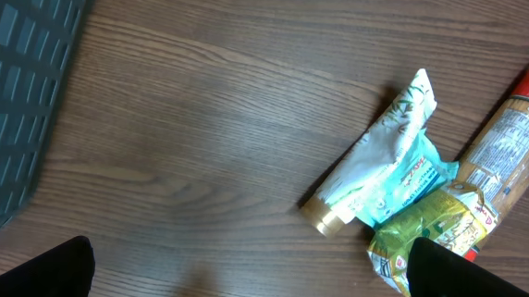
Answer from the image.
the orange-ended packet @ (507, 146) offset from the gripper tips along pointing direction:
0.245 m
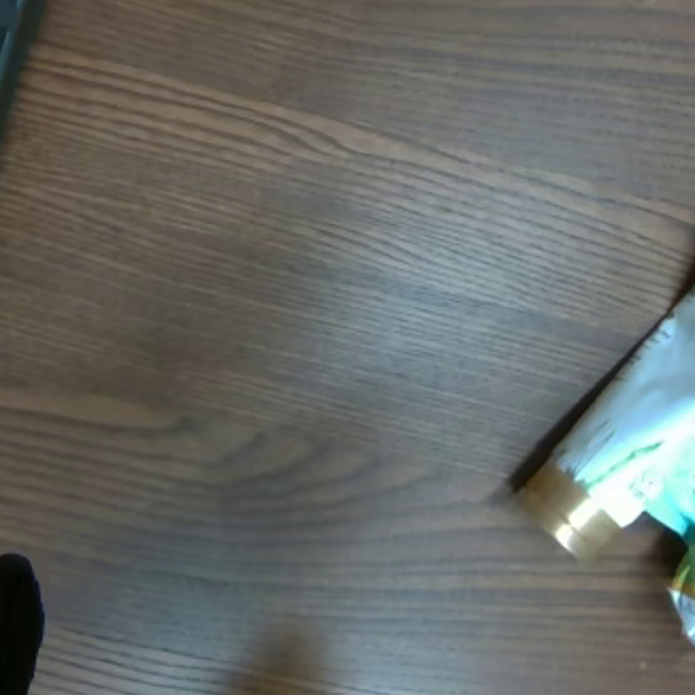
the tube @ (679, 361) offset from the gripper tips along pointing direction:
0.235 m
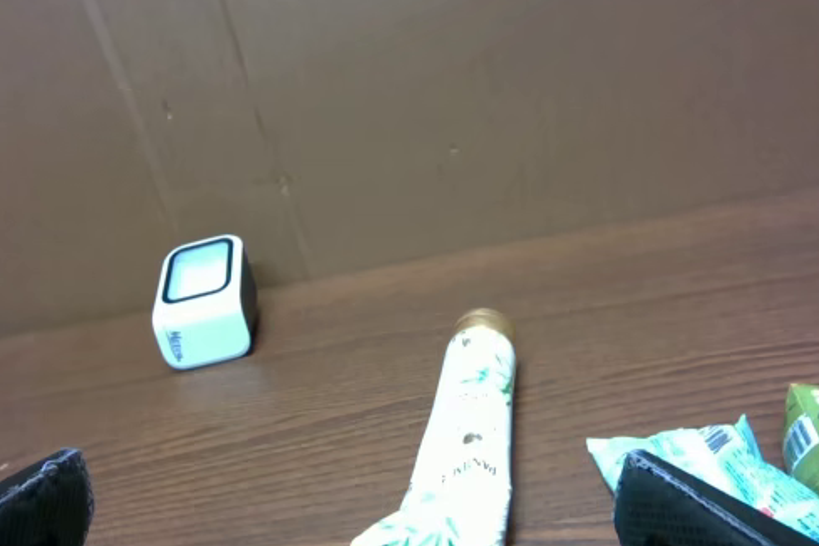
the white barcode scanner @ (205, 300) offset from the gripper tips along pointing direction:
0.393 m
